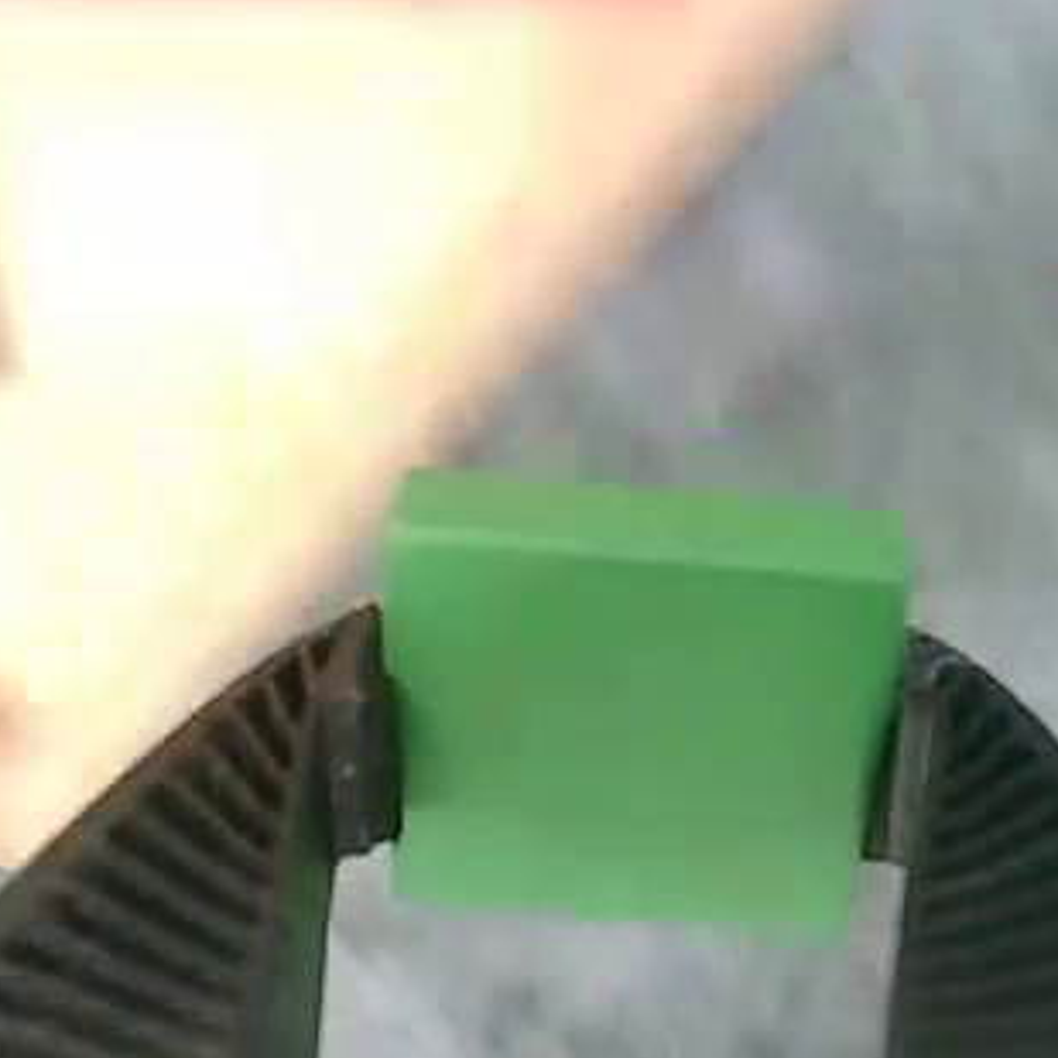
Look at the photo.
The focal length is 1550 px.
> How wide is the green square, so I know how far to open the claw?
approximately 38 millimeters
> Where along the depth axis is the green square, counting from the camera?
approximately 116 millimeters
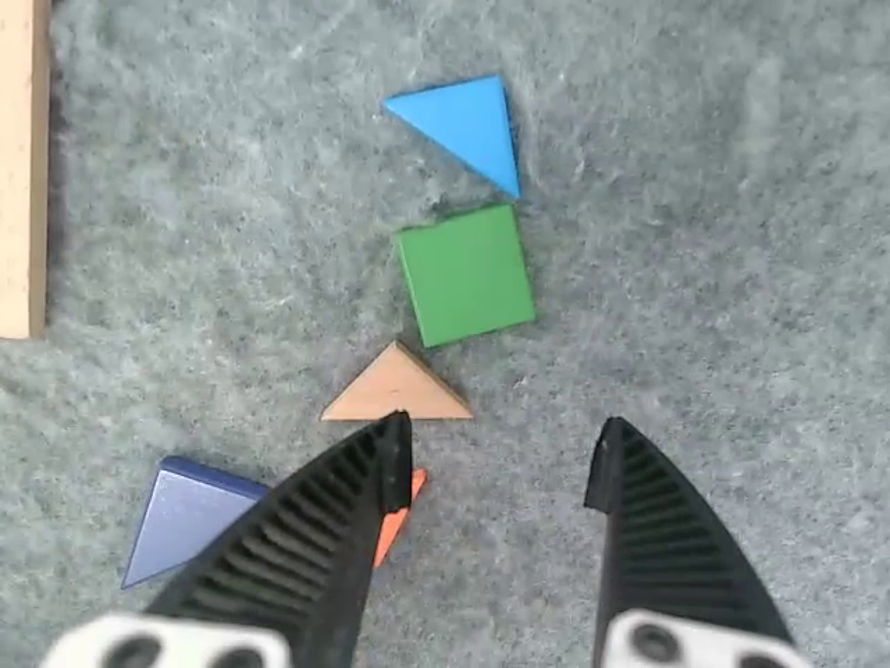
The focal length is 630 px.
> Where along the depth axis is the blue triangle near [465, 123], counting from the camera?
approximately 182 millimeters
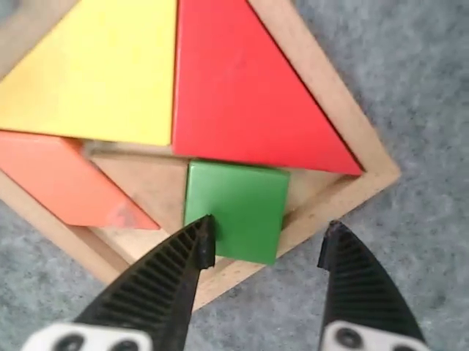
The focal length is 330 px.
> Where along the depth axis is the green square, counting from the camera?
approximately 126 millimeters
